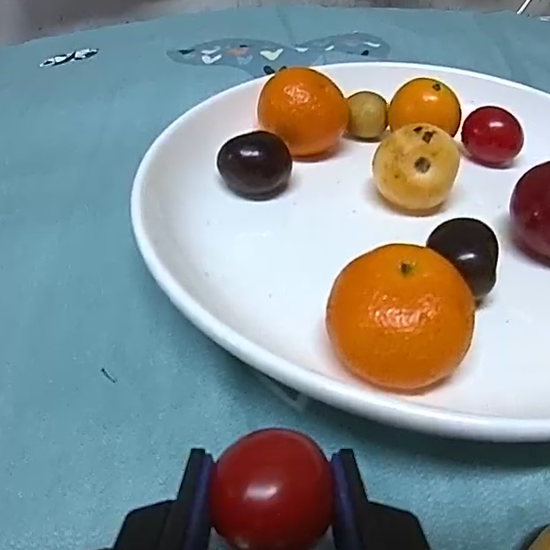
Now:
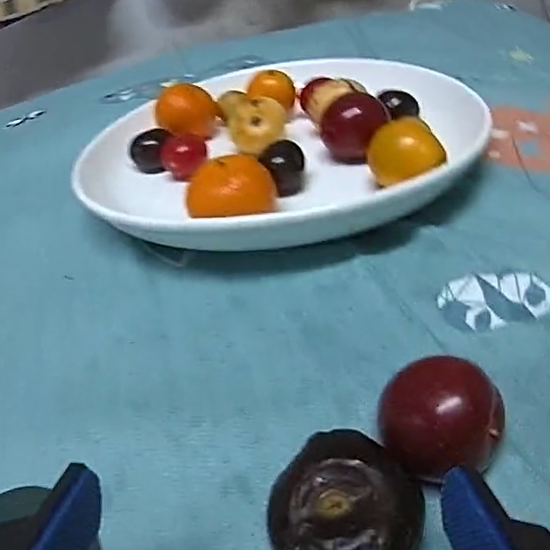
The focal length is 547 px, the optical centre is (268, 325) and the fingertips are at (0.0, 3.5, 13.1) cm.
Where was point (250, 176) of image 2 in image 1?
[445, 302]
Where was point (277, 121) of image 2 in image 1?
[448, 166]
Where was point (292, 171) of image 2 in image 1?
[485, 276]
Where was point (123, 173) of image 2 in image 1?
[206, 194]
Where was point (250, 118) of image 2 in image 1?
[415, 157]
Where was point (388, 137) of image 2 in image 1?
out of view
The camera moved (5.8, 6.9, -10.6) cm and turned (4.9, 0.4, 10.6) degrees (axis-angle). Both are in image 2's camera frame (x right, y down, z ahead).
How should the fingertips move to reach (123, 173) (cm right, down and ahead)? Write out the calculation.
Same point in image 1: (206, 194)
Lens distortion: too large to triangulate
Estimated depth ≈ 34.3 cm
Right of the camera ≈ -9.6 cm
Down from the camera ≈ -10.0 cm
From the fingertips = (right, down, depth) - fingertips = (-9.6, -10.0, 34.3) - (0.0, 3.5, 13.1) = (-9.6, -13.5, 21.2) cm
Is that point where the fingertips would close? no
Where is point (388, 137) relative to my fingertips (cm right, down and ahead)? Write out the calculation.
Same point in image 1: out of view, so can't triangulate
Estimated depth ≈ 26.0 cm
Right of the camera ≈ 6.1 cm
Down from the camera ≈ -9.5 cm
From the fingertips = (right, down, depth) - fingertips = (6.1, -9.5, 26.0) - (0.0, 3.5, 13.1) = (6.1, -13.0, 12.9) cm
Is that point where the fingertips would close? no
